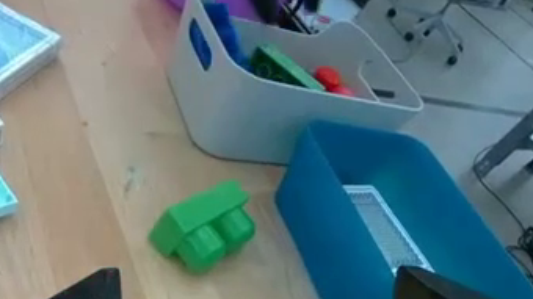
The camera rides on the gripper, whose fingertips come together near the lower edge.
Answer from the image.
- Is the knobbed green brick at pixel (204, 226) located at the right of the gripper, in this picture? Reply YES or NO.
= NO
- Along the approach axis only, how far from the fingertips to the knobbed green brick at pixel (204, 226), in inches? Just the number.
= 7
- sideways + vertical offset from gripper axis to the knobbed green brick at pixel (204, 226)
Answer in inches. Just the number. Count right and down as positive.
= [-1, 3]
